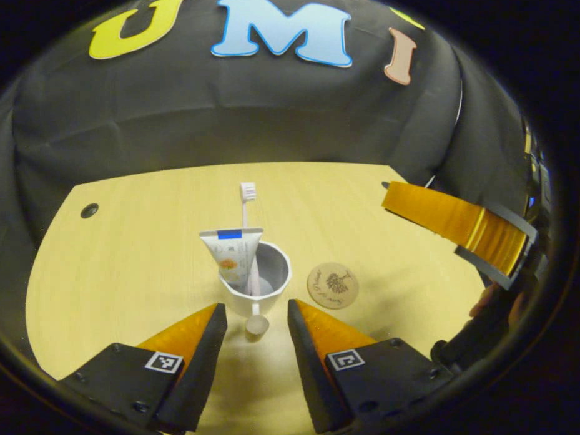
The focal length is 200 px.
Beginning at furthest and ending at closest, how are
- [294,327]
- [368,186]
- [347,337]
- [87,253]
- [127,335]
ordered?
1. [368,186]
2. [87,253]
3. [127,335]
4. [294,327]
5. [347,337]

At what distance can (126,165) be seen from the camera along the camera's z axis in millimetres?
428

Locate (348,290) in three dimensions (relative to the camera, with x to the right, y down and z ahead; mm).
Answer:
(106, 139, 309)

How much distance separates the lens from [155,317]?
0.199 meters

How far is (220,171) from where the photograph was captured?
496mm

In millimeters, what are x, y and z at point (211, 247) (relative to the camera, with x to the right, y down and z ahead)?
(-59, 27, 142)

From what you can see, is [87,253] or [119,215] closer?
[87,253]

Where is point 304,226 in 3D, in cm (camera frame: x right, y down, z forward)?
(3.1, 2.0, 40.3)

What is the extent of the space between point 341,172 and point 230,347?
0.599 meters

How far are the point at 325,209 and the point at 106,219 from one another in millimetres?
502

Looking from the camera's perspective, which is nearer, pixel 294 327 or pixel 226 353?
pixel 294 327

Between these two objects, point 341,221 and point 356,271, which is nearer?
point 356,271

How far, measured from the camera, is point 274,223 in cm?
39.2

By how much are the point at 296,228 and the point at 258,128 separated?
336 millimetres

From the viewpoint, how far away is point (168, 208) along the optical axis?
0.358 meters

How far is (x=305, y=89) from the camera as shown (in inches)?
17.31

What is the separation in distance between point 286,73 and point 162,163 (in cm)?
46.2

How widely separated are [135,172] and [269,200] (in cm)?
43.6

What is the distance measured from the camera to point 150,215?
331 millimetres

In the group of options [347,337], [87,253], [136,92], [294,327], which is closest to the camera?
[347,337]

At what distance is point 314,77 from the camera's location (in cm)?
40.9

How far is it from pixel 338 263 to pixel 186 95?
57.0 centimetres

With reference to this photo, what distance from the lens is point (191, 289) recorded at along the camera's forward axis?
251 mm
